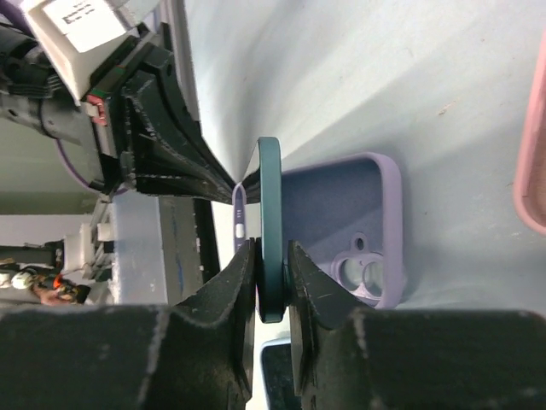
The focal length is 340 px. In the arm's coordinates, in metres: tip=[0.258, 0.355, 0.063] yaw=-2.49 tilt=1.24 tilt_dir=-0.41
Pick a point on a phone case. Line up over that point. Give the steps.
Phone case: at (337, 201)
Where the gripper would land: (352, 242)
Gap right in the picture ≈ -0.010 m
Gap up in the picture ≈ 0.023 m
Picture right, in the arm's axes = (cos(yaw), sin(yaw)) = (cos(-2.49), sin(-2.49)) = (-0.795, -0.606)
Picture up, in the arm's axes = (-sin(yaw), cos(yaw)) = (0.606, -0.795)
Move = gap right × picture right + gap up × picture up = -0.010 × (-0.795, -0.606) + 0.023 × (0.606, -0.795) = (0.022, -0.012) m
New position = tip + move = (0.258, 0.355) + (0.022, -0.012) = (0.280, 0.343) m
Distance to move = √(0.022² + (-0.012)²) = 0.025 m
Lined up before the move (within 0.02 m)? 0.025 ≥ 0.02, so no
